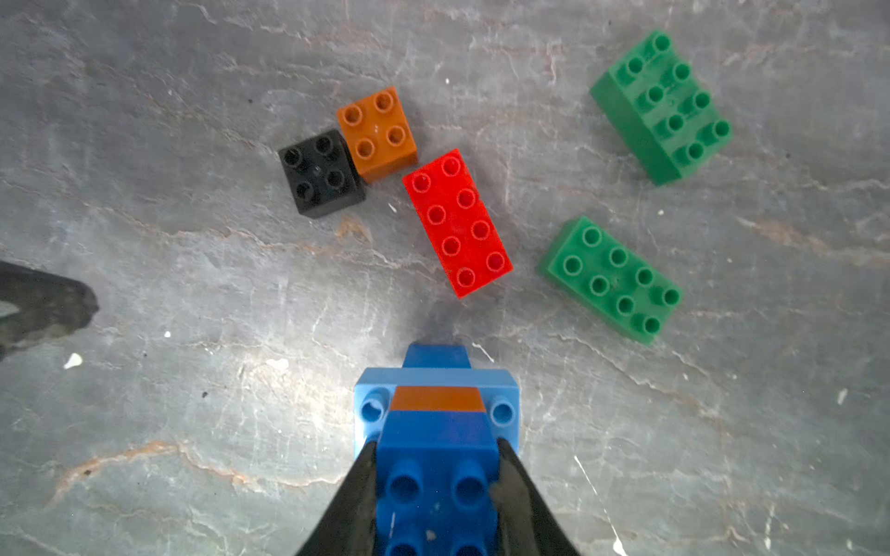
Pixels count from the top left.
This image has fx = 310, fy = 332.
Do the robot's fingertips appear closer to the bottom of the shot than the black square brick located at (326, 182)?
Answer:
Yes.
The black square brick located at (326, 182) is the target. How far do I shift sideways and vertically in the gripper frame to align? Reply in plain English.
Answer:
Move 5.4 cm left and 5.9 cm up.
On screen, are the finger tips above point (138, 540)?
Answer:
Yes.
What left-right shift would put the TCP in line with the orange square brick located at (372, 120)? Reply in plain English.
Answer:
I'd say 3.3 cm left.
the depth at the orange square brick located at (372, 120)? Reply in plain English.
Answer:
Its depth is about 15.4 cm.
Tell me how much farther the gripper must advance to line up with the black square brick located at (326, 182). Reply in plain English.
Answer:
About 9.0 cm, forward only.
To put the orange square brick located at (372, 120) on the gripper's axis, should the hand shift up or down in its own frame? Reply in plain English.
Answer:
Go up.
